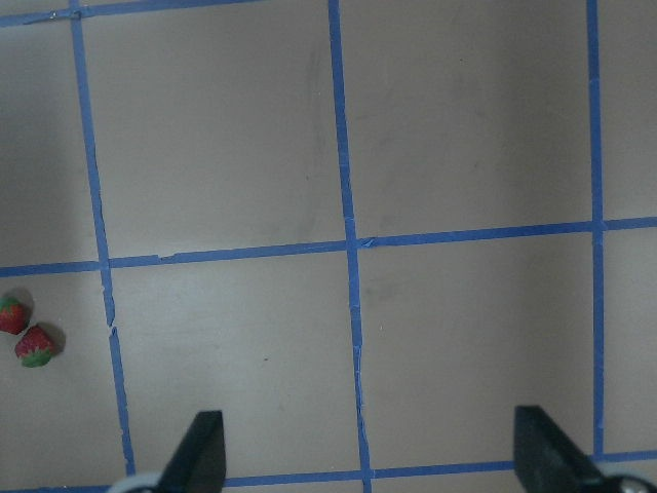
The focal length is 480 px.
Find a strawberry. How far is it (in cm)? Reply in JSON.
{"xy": [35, 349], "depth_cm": 45.3}
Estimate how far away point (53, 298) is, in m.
0.474
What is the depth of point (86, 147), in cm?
45.6
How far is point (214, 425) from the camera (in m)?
0.135
